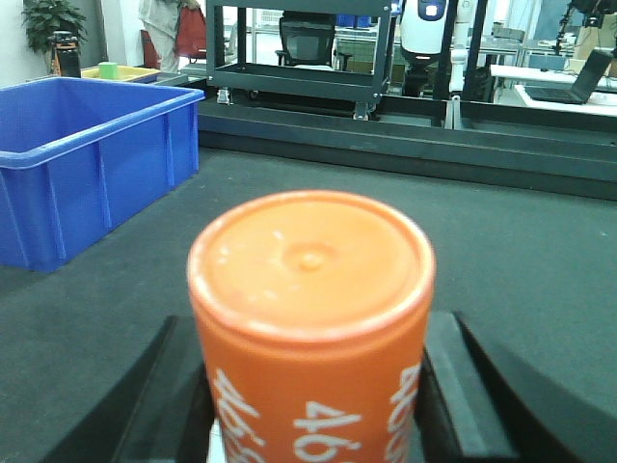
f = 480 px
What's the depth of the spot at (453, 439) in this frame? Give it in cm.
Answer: roughly 7.7cm
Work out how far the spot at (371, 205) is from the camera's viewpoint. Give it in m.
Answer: roughly 0.112m
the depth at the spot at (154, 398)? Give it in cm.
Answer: roughly 8.4cm
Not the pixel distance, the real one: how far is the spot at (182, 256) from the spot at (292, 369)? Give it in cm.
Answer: roughly 64.8cm
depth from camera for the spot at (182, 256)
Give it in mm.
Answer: roughly 700mm
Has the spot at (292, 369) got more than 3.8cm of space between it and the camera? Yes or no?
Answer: yes
